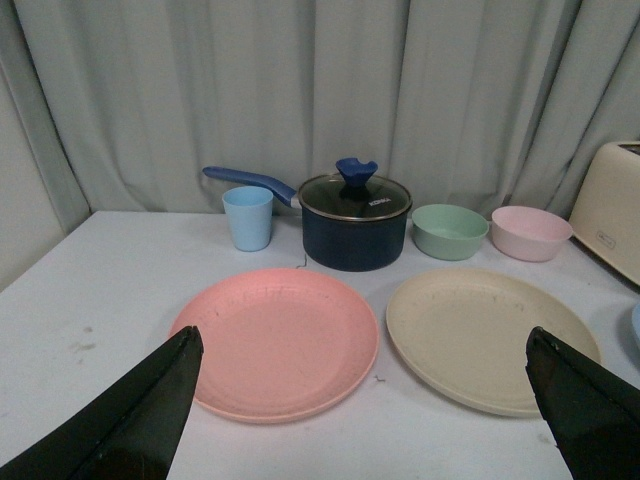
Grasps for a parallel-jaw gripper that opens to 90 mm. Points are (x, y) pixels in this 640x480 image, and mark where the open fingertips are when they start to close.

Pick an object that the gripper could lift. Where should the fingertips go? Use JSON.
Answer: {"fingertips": [[460, 233], [489, 234]]}

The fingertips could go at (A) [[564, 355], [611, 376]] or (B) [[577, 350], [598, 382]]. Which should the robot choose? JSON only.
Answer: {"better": "A", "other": "finger_hits_object"}

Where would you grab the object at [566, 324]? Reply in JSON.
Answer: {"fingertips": [[416, 401], [445, 359]]}

